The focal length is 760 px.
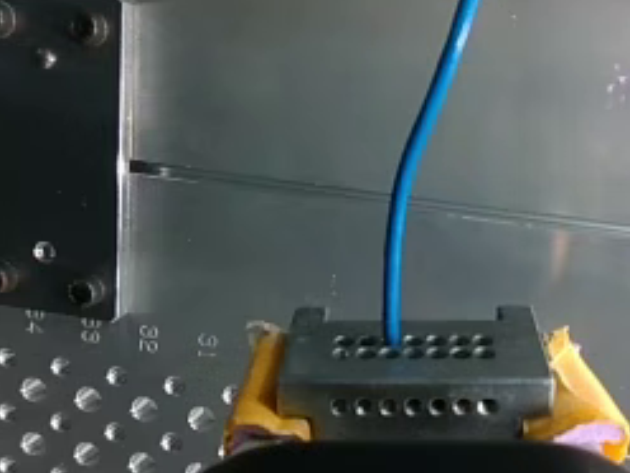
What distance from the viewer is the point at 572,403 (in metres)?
0.115

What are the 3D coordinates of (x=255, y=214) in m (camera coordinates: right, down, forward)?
(-0.018, -0.007, 0.239)

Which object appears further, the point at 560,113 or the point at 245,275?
the point at 245,275

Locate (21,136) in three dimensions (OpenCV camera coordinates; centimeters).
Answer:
(-9.0, -3.1, 25.0)

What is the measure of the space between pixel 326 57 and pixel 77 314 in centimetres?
11.4

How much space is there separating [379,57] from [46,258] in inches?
4.87

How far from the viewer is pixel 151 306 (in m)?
0.254

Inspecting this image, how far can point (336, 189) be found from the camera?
0.230 meters

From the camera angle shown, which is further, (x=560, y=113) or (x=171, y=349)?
(x=171, y=349)

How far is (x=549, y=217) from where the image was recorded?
214 mm

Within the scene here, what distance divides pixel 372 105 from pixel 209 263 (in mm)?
72

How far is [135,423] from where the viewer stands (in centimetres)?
26.4

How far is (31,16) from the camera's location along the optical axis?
24.1 centimetres

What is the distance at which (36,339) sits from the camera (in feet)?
0.877

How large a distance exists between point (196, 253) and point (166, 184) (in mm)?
23

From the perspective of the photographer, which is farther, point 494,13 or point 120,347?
point 120,347

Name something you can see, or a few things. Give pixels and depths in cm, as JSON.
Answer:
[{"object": "small grey holed block", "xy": [417, 372], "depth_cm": 11.9}, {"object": "black screwed plate", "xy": [49, 141], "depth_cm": 24.8}]

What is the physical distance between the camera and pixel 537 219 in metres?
0.216
